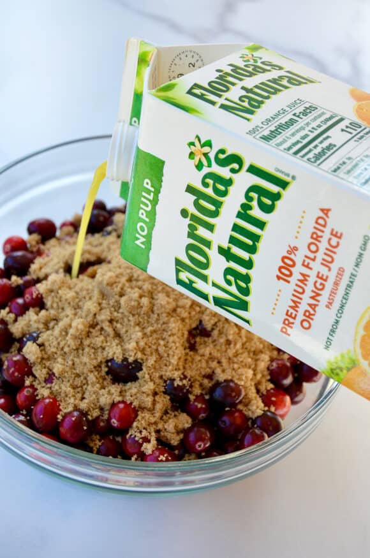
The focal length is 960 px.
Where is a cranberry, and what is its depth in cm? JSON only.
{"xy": [124, 370], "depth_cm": 50.8}
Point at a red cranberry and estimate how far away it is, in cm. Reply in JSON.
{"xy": [74, 427], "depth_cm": 49.5}
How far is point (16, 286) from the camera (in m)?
0.569
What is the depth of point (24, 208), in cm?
66.1
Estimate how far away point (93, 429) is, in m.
0.509
